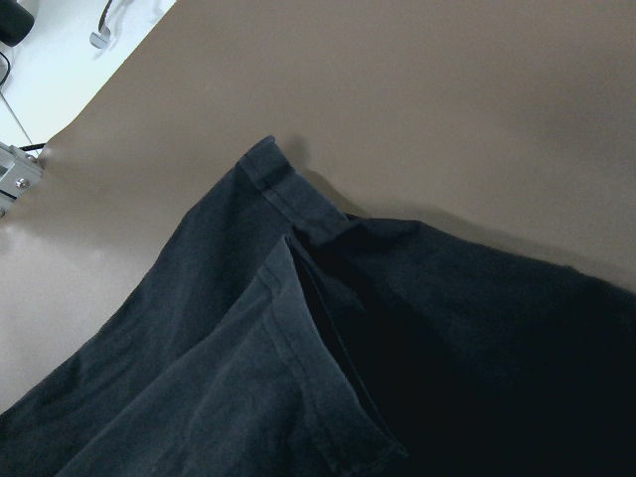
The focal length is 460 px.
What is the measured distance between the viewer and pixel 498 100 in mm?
230

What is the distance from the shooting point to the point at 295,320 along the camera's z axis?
0.701 ft

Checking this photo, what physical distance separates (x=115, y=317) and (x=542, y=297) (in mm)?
231

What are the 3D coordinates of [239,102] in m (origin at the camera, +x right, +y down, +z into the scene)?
(-0.057, -0.096, 0.330)

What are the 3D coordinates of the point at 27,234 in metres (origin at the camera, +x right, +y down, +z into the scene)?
(-0.247, -0.003, 0.388)

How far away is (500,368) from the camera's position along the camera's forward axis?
0.18 meters

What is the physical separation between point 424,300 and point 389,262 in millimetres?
26

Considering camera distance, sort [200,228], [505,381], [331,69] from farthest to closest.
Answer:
[331,69] > [200,228] > [505,381]

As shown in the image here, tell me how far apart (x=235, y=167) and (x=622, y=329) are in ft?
0.70

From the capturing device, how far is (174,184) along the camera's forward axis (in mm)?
329

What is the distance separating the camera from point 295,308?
0.22 metres

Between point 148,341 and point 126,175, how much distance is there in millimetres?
158

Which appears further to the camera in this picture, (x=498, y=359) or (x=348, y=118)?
(x=348, y=118)

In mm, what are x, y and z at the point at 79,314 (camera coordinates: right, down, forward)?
(-168, 54, 323)

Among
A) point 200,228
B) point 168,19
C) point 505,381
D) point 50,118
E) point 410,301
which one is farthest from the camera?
point 50,118

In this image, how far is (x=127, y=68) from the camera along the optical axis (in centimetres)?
42.5

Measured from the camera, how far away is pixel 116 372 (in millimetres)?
257

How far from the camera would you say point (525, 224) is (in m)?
0.20

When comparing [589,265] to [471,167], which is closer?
[589,265]

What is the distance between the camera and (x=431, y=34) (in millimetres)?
268

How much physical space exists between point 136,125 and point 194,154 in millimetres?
86

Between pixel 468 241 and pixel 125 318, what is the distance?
0.20m

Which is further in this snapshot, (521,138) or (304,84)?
(304,84)
